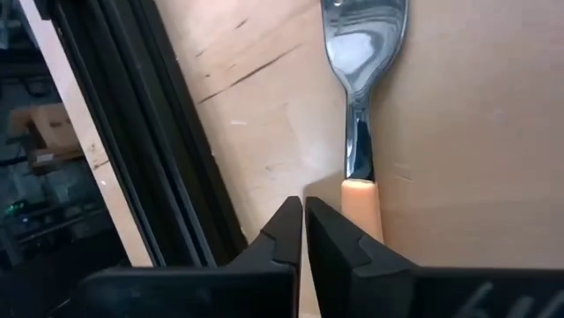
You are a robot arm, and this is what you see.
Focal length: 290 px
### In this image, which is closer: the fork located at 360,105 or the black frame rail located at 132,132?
fork

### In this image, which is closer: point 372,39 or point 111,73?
point 372,39

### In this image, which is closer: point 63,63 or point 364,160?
point 364,160

